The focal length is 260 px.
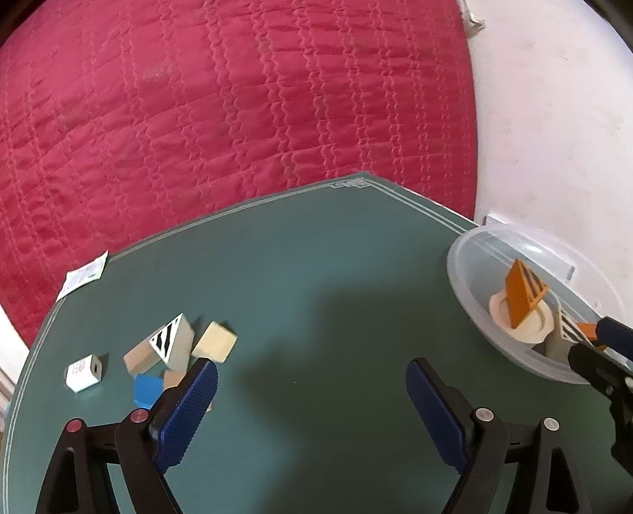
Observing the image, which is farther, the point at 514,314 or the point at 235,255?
the point at 235,255

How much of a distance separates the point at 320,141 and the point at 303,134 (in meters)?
0.047

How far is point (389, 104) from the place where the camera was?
60.0 cm

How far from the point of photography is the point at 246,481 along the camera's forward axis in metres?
0.117

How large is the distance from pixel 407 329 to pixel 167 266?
0.357m

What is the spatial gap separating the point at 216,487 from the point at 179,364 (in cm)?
11.0

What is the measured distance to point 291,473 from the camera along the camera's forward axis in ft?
0.397

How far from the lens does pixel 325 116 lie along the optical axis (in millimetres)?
570

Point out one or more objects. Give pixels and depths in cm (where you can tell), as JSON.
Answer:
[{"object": "cream cube", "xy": [216, 348], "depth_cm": 20.6}, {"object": "striped wedge", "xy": [169, 344], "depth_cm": 18.9}, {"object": "small white box", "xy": [83, 371]}, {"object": "green tabletop", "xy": [312, 286], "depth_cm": 27.7}, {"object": "paper slip", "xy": [85, 277]}, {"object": "blue block", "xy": [147, 391], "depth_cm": 15.7}]

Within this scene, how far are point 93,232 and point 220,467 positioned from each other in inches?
24.05

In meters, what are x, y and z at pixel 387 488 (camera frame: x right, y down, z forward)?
(0.042, 0.131, 0.105)

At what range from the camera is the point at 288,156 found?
0.585 metres

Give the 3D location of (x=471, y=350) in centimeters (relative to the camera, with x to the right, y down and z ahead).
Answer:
(12.7, 7.2, 17.7)

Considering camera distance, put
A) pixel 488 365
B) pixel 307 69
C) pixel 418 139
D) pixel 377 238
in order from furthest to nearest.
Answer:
pixel 418 139 → pixel 307 69 → pixel 377 238 → pixel 488 365

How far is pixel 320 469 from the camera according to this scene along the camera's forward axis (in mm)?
122

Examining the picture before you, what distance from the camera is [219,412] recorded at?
16.3cm

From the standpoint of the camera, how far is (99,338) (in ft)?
0.812

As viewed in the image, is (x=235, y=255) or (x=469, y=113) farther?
(x=469, y=113)
